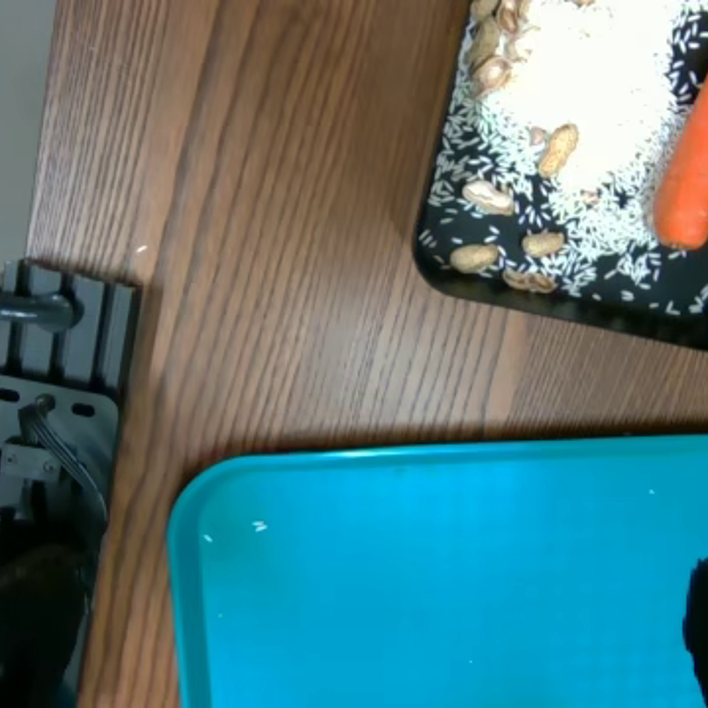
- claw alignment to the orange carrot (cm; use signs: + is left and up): -14.9, 0.7
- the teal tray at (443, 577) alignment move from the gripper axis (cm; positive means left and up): -3.4, -21.1
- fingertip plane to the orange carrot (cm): 24.3
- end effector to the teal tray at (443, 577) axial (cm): 21.1
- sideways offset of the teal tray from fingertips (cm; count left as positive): -3.4
